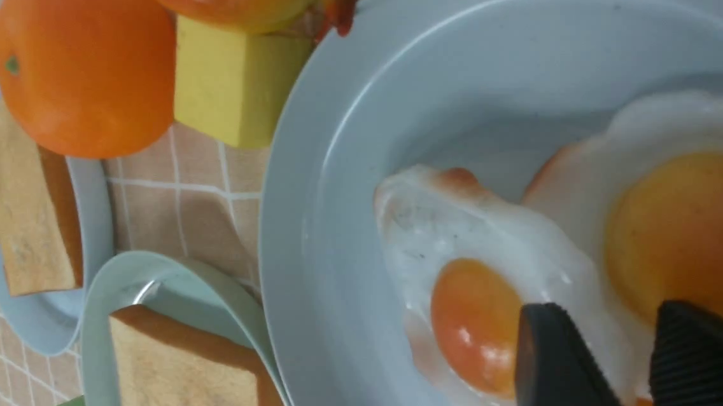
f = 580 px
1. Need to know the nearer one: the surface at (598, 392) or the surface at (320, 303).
The surface at (598, 392) is closest.
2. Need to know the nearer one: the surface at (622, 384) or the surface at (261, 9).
The surface at (622, 384) is closest.
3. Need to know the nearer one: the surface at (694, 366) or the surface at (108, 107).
The surface at (694, 366) is closest.
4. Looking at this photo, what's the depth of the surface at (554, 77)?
Estimated at 143 millimetres.
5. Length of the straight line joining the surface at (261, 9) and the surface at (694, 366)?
That's roughly 126 millimetres.
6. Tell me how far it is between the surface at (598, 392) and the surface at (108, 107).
Around 207 millimetres.
